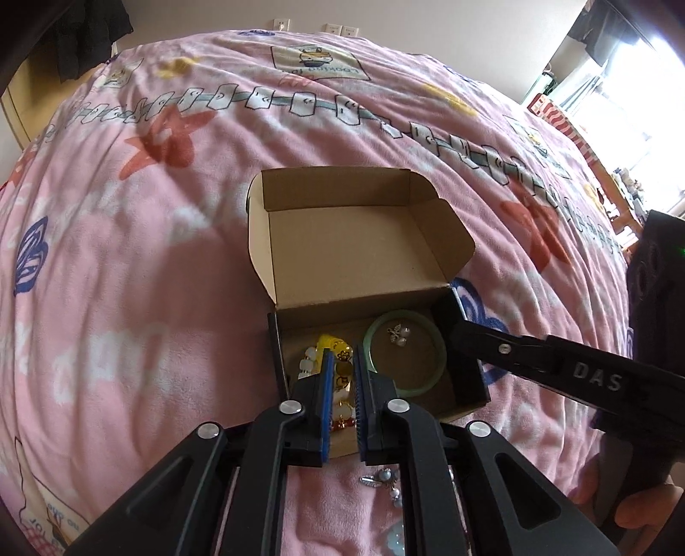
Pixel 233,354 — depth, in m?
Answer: ~0.179 m
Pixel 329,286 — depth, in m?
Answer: ~0.191 m
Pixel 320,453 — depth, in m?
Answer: ~0.065 m
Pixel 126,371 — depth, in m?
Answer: ~0.154 m
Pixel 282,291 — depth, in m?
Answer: ~0.182 m
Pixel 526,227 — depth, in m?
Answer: ~0.296 m
